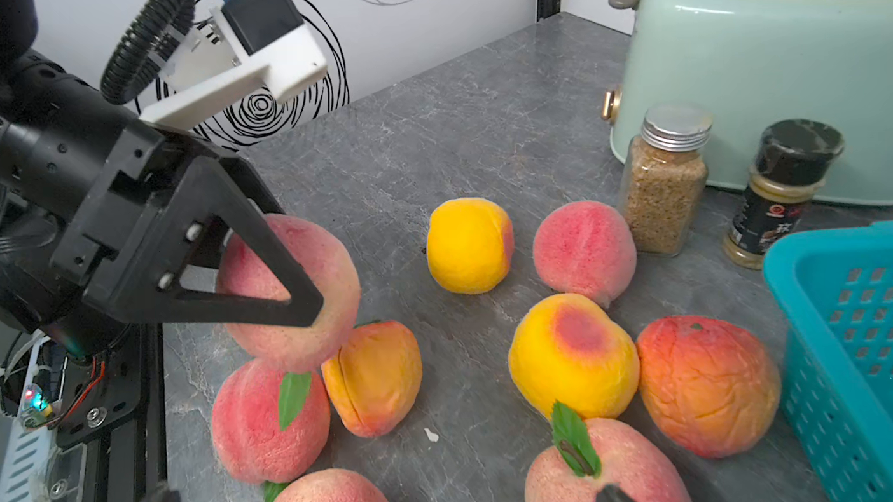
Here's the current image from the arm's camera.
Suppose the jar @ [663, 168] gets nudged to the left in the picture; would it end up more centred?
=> Yes.
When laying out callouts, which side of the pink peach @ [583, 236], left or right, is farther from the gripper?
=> Right.
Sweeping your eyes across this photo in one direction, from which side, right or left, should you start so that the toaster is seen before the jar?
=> Right.
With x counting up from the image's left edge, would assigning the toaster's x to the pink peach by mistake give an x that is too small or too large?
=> Too large.
